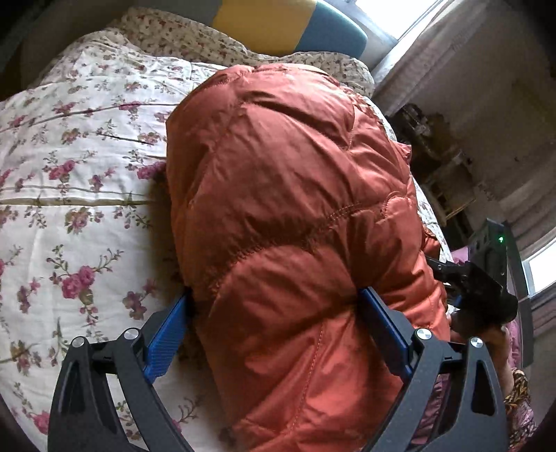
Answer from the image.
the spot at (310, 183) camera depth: 9.1 centimeters
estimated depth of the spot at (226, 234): 9.1 centimeters
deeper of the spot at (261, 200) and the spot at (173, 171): The spot at (173, 171)
